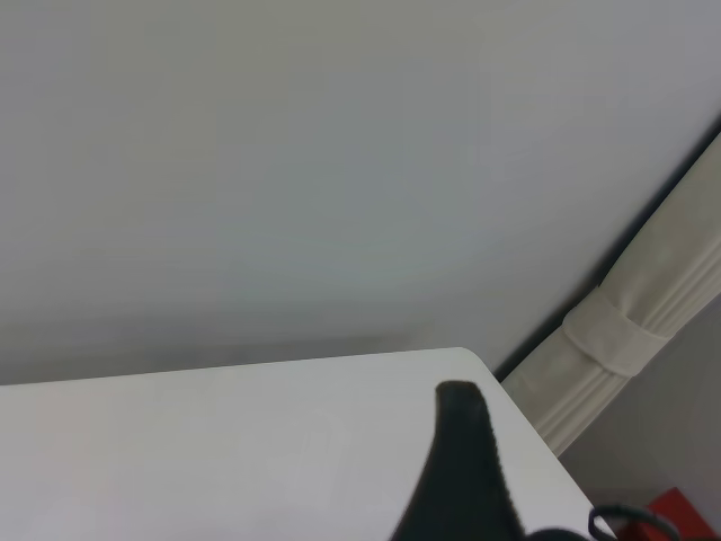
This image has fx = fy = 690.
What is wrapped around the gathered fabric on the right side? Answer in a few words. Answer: A band of matching beige fabric
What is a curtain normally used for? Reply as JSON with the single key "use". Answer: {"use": "covering a window to block light or give privacy"}
How far away from the viewer does the point at column 630, row 327 sit? (Unit: cm) Answer: about 117.6 cm
Tell me if the surface at column 177, row 111 is beyond 30 cm from the camera. Write 1 for yes and 0 for no. Answer: 1
How far off is the surface at column 231, row 102 from whoever took this picture? (Unit: cm) Answer: about 55.8 cm
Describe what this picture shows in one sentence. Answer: A white surface with a rounded corner sits in front of a plain grey-white wall, with a tied-back beige curtain on the right and dark gripper parts at the bottom edge.
